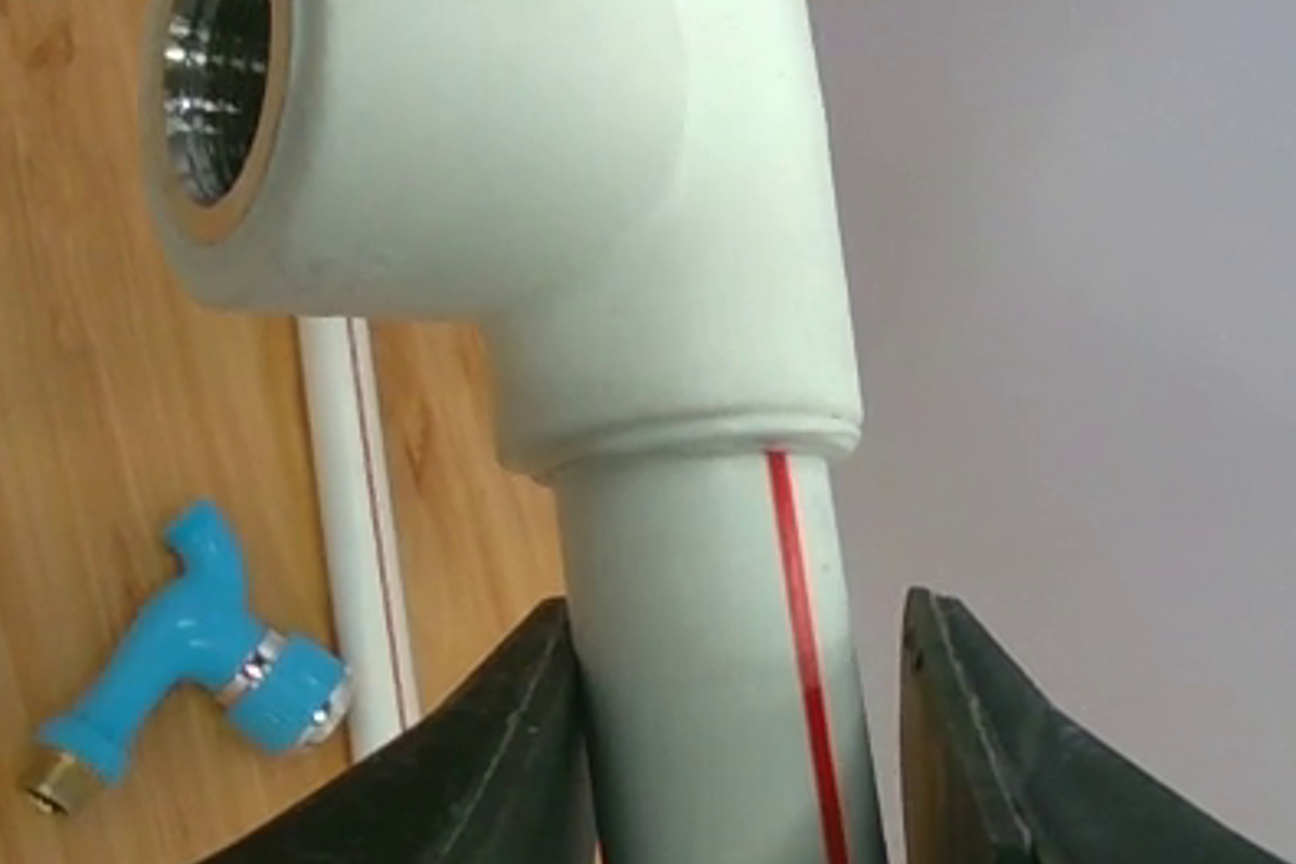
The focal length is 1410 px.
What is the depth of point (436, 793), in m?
0.094
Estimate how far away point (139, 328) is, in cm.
49.0
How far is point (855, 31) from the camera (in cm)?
59.8
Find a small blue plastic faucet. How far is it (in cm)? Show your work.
Pixel: (191, 639)
Edges: (33, 798), (259, 620)
Size in pixels = √((259 - 33)² + (798 - 620)²) = 288 px
Real size ≈ 8.6 cm
Distance = focal length · real size / size in pixels = 1410 · 8.6 / 288 = 42.1 cm
